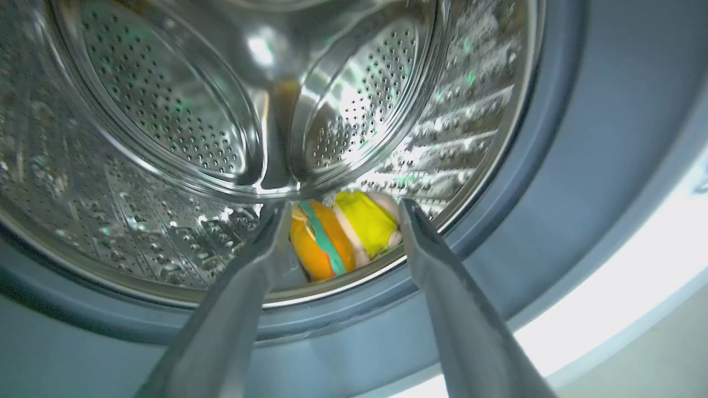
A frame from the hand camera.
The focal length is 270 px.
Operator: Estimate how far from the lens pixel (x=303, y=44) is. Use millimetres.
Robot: 392 mm
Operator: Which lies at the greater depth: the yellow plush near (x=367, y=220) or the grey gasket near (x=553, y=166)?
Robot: the yellow plush
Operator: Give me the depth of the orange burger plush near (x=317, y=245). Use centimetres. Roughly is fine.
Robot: 33 cm
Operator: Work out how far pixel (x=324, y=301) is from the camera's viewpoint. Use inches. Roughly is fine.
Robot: 10 in
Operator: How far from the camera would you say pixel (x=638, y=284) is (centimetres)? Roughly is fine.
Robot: 17 cm
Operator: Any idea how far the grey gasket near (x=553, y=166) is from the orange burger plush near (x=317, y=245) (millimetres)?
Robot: 253 mm
